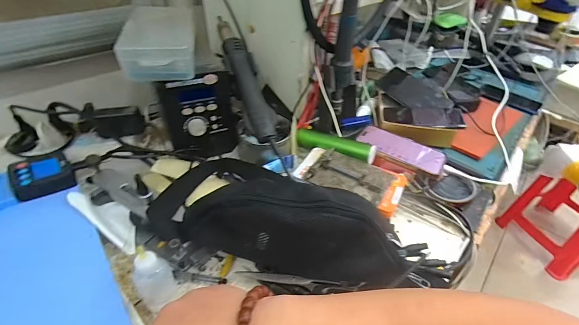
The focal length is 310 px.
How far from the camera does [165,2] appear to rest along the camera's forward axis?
64.4 centimetres

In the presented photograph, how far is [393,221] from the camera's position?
0.48 meters

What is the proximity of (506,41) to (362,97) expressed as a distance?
2.538ft

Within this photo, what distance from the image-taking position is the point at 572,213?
1468mm

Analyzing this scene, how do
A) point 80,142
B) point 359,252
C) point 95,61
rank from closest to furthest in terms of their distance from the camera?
point 359,252, point 80,142, point 95,61

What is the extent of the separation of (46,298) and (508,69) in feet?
4.26

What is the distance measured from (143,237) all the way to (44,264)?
26.1 cm

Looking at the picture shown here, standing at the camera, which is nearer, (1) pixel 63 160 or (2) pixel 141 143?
(1) pixel 63 160

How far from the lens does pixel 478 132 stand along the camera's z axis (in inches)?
25.34

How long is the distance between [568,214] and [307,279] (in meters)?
1.80

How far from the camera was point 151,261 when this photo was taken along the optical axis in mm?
326

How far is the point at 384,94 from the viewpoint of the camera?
69.4 cm

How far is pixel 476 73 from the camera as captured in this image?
3.171ft

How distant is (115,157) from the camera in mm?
506

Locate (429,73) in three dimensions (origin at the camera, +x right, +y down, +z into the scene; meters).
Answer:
(0.414, -0.261, 0.898)

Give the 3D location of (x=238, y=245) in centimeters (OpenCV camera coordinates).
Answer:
(-6.0, 10.1, 38.2)

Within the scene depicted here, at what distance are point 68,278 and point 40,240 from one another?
3.55 inches

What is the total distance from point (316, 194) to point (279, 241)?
72 mm

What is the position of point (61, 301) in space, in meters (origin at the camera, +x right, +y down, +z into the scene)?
(-0.406, 0.252, 0.592)

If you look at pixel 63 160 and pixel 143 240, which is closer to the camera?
pixel 143 240

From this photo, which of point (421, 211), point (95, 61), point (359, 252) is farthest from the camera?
point (95, 61)

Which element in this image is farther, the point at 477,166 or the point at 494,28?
the point at 494,28

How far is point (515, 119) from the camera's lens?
0.71m
